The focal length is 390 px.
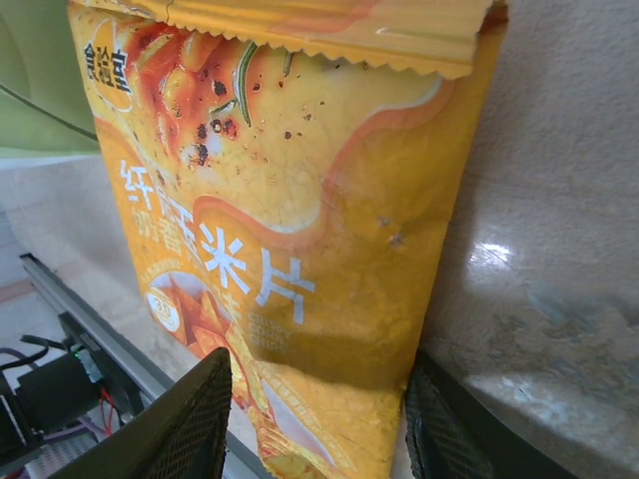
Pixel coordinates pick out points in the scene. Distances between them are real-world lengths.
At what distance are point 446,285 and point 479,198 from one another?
0.80 inches

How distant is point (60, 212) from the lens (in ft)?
0.986

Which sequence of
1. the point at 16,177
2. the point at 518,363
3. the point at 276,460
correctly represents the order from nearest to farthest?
the point at 518,363, the point at 276,460, the point at 16,177

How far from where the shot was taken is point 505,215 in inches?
2.63

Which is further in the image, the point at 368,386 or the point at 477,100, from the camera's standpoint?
the point at 368,386

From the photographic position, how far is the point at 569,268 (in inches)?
2.47

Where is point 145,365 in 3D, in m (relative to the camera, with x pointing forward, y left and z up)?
(0.315, 0.138, -0.104)

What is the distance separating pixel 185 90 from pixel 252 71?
0.022 metres

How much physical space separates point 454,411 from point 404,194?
1.51 inches

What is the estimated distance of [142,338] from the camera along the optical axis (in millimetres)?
264

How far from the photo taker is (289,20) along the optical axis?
6.1 centimetres

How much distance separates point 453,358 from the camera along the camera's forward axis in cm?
8.5

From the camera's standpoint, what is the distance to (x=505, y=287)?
0.072m

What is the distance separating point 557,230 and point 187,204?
7.9cm

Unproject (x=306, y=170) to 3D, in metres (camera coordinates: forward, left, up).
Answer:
(0.069, 0.002, 0.012)

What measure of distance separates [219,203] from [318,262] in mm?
27

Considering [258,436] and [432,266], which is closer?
[432,266]

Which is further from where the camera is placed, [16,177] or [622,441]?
[16,177]

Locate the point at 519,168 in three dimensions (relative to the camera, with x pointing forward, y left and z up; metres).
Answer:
(0.063, -0.032, 0.011)

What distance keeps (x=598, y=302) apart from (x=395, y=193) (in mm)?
37

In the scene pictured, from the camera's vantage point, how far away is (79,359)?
383 millimetres

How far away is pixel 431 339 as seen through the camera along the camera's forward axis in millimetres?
88

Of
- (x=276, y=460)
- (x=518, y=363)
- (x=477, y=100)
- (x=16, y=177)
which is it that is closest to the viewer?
(x=477, y=100)
